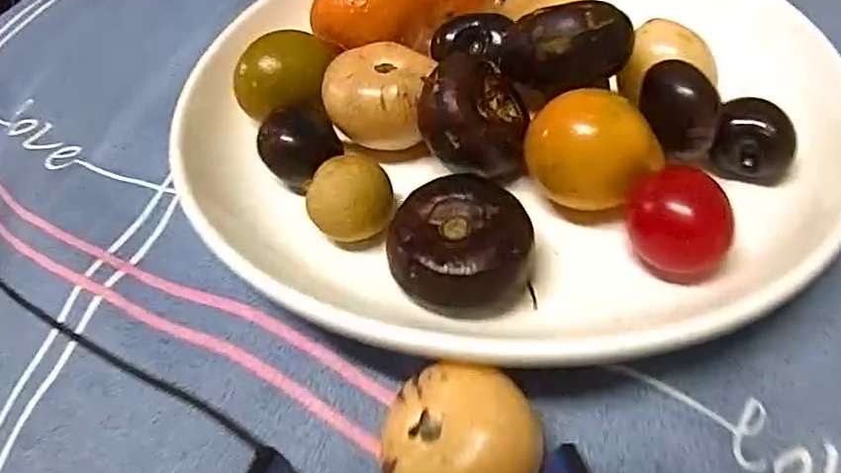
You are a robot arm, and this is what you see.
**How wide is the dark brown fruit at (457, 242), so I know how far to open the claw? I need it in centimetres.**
About 4 centimetres.

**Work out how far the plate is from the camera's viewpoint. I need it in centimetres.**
About 16 centimetres.

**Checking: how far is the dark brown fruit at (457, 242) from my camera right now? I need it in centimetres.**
About 16 centimetres.

